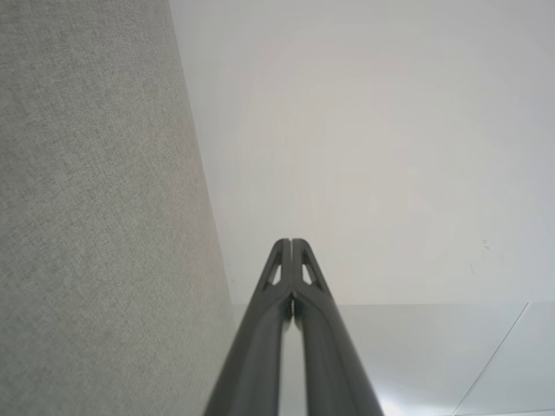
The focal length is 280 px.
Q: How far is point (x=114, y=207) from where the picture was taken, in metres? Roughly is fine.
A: Estimated at 0.21 metres.
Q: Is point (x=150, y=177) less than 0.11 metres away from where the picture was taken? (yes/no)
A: No
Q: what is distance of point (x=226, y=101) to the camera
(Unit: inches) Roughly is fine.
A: Its depth is about 21 inches.
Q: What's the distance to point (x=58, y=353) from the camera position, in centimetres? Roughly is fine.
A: That's 16 centimetres.
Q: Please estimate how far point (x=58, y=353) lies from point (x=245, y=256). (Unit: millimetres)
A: approx 586 millimetres
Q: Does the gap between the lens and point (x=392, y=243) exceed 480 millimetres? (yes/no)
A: Yes
